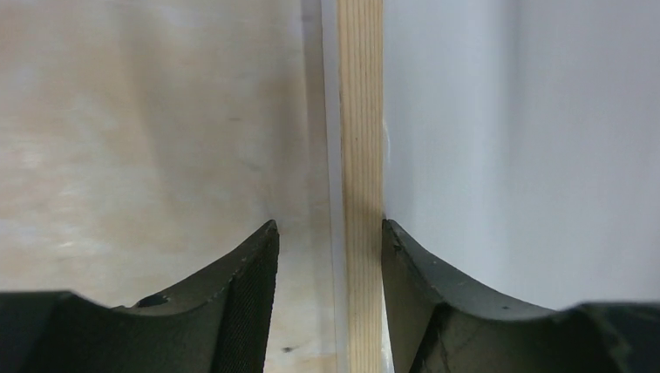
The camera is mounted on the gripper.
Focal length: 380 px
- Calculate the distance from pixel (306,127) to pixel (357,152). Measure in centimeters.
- 2.1 cm
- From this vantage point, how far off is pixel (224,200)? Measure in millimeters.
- 141 mm
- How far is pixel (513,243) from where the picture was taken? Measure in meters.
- 0.181 m
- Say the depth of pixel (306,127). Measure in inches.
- 5.5 in
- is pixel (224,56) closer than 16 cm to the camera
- Yep
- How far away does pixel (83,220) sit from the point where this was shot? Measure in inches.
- 5.2 in
